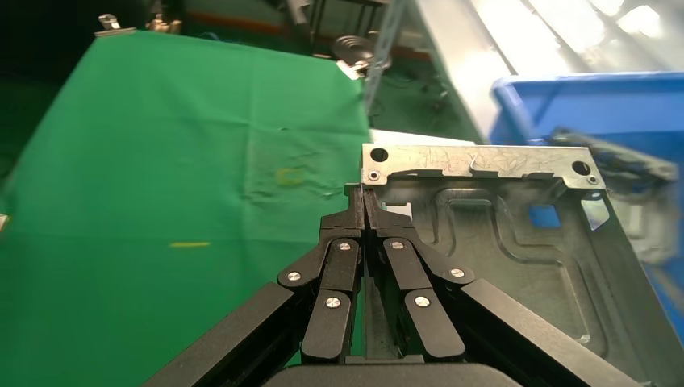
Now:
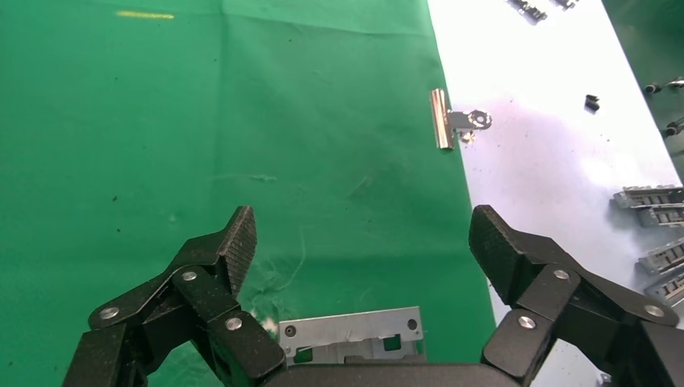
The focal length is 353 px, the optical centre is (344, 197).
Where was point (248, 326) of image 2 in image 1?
on the gripper
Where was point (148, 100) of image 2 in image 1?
[192, 314]
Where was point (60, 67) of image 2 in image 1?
[134, 293]
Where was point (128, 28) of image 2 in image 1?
[180, 258]
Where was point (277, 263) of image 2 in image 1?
out of view
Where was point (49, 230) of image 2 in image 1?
out of view
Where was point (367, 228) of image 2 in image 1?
out of view
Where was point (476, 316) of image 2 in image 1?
out of view
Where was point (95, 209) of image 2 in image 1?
out of view
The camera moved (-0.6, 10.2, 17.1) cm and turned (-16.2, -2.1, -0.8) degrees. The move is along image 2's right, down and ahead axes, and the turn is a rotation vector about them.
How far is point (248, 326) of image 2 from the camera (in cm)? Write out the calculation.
In image 1: it moves with the camera, so can't triangulate
Depth: about 8.0 cm
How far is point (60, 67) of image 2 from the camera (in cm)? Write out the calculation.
In image 1: (134, 293)
Lens distortion: small
Without the rotation = (134, 293) rotated by (16.2, 2.1, 0.8) degrees = (157, 187)
Shift in y = 187 - 67 = 120 px
Pixels from centre = 187 - 197 = -10 px
Depth = (focal length * move down - pixels from centre * move ahead) / shift = (353 * 10.2 - (-10) * 17.1) / 120 = (3600.6 - (-171)) / 120 = 3771.6 / 120 = 31.4 cm
